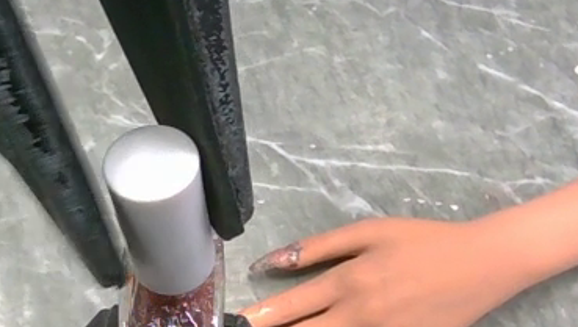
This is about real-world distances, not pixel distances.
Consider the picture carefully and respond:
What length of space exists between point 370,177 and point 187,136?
336 millimetres

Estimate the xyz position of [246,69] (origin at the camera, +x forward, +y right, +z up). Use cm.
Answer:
(45.9, -3.0, 6.1)

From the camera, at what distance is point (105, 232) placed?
105mm

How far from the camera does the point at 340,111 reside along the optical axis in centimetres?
45.4

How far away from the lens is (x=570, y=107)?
1.557 feet

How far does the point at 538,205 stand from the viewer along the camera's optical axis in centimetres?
40.4

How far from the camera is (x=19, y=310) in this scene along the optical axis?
38.1 cm

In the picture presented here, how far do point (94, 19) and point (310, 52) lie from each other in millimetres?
147

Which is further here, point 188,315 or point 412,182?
point 412,182

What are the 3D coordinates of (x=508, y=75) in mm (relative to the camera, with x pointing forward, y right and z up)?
(478, 142, 56)

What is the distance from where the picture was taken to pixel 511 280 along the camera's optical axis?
1.272 feet

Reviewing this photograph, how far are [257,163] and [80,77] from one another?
0.428 ft

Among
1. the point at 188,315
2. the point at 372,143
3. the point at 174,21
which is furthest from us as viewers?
the point at 372,143

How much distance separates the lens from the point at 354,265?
384mm

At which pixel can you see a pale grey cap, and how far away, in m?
(163, 212), 0.105 m

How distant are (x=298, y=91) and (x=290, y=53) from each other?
0.092 feet

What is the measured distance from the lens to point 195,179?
105 millimetres

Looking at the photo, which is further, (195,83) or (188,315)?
(188,315)
